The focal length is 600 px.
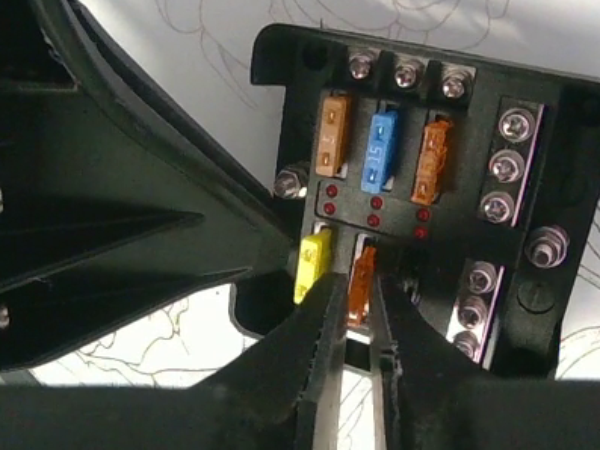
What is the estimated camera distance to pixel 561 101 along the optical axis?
13.1 centimetres

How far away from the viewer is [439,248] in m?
0.15

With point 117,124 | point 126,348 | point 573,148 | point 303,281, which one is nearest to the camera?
point 117,124

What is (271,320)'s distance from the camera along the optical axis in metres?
0.17

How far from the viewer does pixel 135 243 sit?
141 millimetres

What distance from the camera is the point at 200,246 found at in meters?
0.15

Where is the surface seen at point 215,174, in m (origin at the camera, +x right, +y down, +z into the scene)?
(-0.019, -0.012, 0.140)

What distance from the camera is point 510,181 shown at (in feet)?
0.44

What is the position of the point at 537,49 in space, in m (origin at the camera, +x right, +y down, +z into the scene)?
(0.061, -0.046, 0.147)

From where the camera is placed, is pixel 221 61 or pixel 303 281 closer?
pixel 303 281

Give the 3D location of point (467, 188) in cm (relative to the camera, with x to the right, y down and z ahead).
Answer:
(4.1, -0.9, 14.0)

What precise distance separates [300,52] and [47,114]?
0.07 m

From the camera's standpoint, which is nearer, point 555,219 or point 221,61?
point 555,219

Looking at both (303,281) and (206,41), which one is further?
(206,41)

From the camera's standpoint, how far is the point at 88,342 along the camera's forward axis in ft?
0.46

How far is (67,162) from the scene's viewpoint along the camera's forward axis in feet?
0.40

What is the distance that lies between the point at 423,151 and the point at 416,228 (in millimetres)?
21

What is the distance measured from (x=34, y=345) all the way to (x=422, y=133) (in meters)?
0.10

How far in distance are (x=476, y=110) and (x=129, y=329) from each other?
0.531ft

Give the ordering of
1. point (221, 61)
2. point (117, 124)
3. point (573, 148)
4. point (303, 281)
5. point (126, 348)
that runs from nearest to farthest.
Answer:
1. point (117, 124)
2. point (573, 148)
3. point (303, 281)
4. point (221, 61)
5. point (126, 348)

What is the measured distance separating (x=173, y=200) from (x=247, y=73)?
0.06 metres

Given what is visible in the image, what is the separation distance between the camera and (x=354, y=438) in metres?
0.21
